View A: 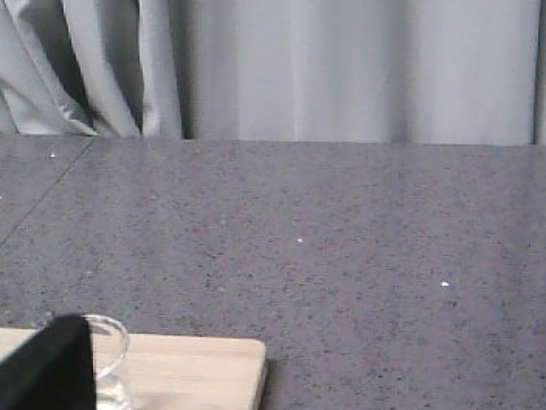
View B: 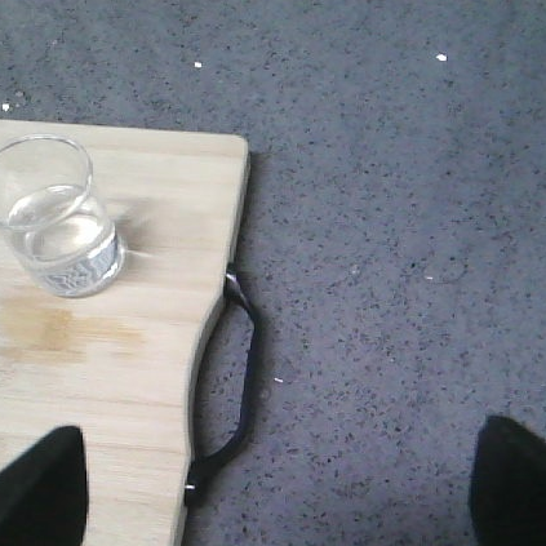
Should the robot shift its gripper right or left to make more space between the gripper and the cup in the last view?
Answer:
right
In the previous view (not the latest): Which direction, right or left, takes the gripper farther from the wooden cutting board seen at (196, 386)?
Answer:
right
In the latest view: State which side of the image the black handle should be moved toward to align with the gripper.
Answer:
right
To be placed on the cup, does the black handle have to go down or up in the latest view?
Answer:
up
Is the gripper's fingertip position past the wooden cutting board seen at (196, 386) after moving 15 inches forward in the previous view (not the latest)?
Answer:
yes
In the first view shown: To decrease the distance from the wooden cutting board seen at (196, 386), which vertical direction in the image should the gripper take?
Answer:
down
